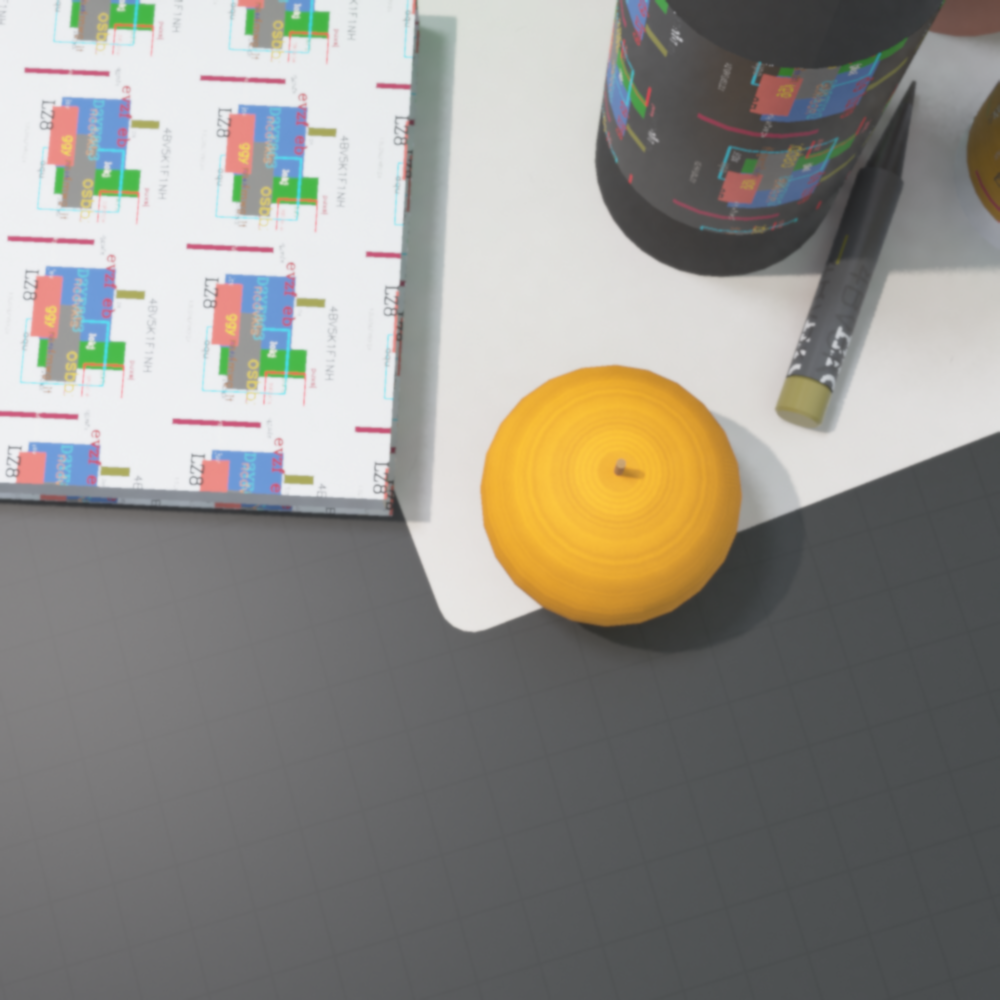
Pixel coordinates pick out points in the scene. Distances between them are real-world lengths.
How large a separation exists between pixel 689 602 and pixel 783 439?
57 millimetres

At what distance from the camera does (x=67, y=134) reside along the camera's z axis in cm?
50.8

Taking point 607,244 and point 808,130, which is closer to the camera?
point 808,130

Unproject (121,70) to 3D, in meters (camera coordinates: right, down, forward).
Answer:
(-0.112, -0.127, 0.512)

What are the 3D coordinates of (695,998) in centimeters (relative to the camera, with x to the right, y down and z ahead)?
(5.6, 14.2, 49.2)

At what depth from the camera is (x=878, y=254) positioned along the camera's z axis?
520 mm

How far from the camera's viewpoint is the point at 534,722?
50.6cm

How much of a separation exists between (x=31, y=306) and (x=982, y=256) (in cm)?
28.6

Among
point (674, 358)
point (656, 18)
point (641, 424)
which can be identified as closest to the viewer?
point (656, 18)

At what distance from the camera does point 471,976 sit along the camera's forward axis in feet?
1.616

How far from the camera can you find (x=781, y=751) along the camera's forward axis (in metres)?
0.504

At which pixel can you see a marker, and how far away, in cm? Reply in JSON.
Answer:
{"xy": [847, 275], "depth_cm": 51.5}

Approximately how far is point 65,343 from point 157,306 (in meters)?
0.028

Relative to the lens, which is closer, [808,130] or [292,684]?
[808,130]

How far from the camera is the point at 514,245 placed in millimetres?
531

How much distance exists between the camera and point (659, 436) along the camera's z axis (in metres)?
0.454

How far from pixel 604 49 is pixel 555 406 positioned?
143mm

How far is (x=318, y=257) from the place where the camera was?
19.75 inches
